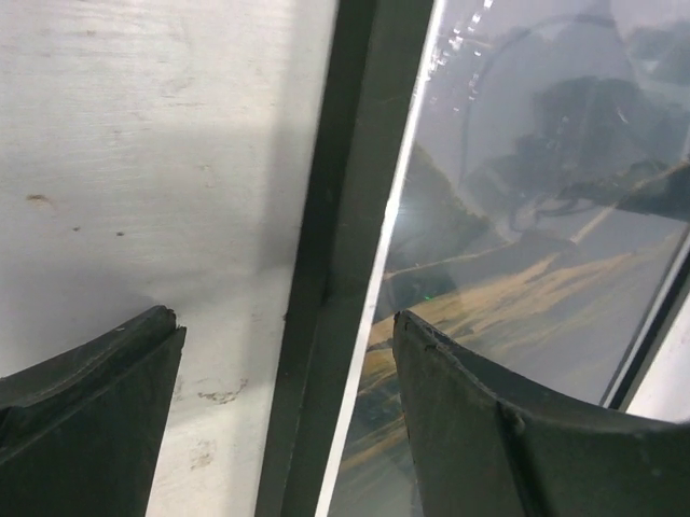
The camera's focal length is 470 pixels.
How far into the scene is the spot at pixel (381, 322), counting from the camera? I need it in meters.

0.196

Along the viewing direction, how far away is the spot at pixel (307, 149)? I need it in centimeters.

15.4

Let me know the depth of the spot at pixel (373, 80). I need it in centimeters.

14.5

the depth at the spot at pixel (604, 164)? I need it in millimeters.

247

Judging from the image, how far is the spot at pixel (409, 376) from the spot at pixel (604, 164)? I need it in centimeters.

18.2

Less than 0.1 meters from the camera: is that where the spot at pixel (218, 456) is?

Nope

